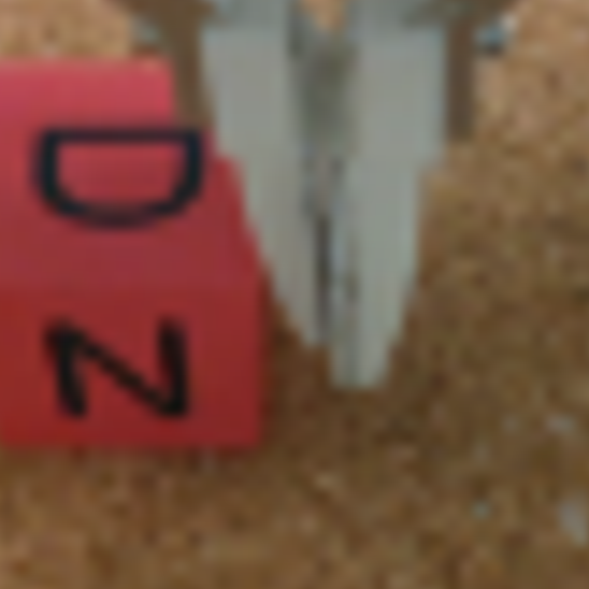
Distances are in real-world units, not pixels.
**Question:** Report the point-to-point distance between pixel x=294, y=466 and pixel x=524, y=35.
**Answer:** That's roughly 8.8 cm.

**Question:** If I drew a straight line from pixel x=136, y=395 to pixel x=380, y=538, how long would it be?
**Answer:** My estimate is 3.8 cm.

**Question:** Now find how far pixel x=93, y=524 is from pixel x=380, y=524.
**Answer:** About 3.5 cm, straight-line.

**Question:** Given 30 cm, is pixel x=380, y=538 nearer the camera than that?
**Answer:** Yes

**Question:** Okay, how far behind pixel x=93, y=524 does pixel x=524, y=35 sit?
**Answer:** Looks like 5.4 cm.

